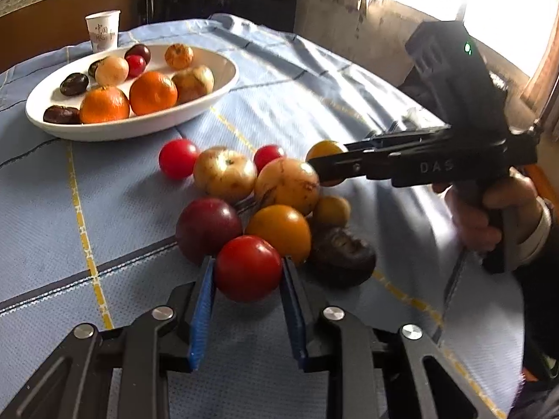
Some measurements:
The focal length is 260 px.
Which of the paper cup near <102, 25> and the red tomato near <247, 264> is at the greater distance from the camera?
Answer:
paper cup
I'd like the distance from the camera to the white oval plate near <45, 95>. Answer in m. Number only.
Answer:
0.234
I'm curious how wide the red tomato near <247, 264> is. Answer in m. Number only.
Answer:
0.029
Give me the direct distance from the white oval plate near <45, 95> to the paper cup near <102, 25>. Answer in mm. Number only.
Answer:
244
